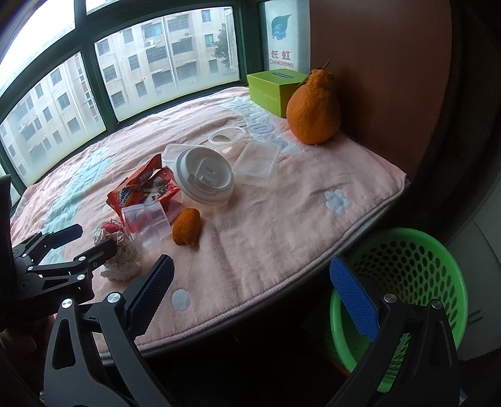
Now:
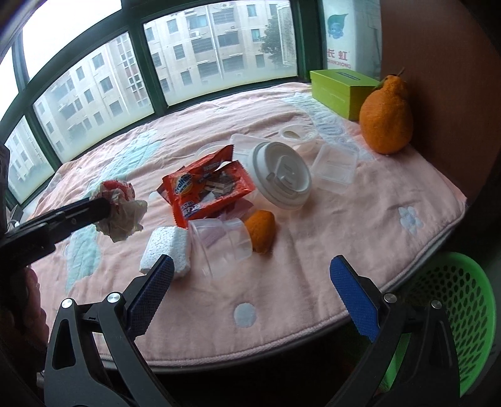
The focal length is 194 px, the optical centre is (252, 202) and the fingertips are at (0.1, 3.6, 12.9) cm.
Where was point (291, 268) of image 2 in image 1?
[214, 255]
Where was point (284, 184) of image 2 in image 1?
[203, 183]
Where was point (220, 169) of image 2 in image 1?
[153, 177]
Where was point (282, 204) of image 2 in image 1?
[205, 201]
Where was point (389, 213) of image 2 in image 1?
[313, 198]
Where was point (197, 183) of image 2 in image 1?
[136, 193]
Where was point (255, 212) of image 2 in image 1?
[183, 211]
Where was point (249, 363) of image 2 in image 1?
[191, 343]
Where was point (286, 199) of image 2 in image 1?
[208, 197]
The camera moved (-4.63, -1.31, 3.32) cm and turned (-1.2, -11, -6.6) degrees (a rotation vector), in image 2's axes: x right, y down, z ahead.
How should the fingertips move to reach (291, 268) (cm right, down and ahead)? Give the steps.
In image 1: (214, 255)
Lens distortion: small
Corrected for the turn = (214, 255) rotated by (1.2, 11, 6.6) degrees = (246, 247)
Disparity in x = 246 - 291 = -45 px
Pixels from centre = 246 - 252 = -6 px
Depth = (focal length * move right - pixels from centre * move ahead) / disparity = (194 * (-4.63) - (-6) * 3.32) / (-45) = (-898.22 - (-19.92)) / (-45) = -878.3 / (-45) = 19.5 cm
Right of the camera ≈ 4.2 cm
Down from the camera ≈ 7.0 cm
From the fingertips = (right, down, depth) - fingertips = (4.2, 7.0, 19.5) - (0.1, 3.6, 12.9) = (4.1, 3.4, 6.6) cm
Between the fingers? no
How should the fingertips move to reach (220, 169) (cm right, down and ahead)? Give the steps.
In image 1: (153, 177)
Lens distortion: too large to triangulate
Depth ≈ 25.8 cm
Right of the camera = (x - centre x) * depth / focal length = (220 - 252) * 25.8 / 194 = -4.3 cm
Down from the camera = (y - centre y) * depth / focal length = (169 - 202) * 25.8 / 194 = -4.4 cm
From the fingertips = (right, down, depth) - fingertips = (-4.3, -4.4, 25.8) - (0.1, 3.6, 12.9) = (-4.4, -8.0, 12.9) cm
Between the fingers? no
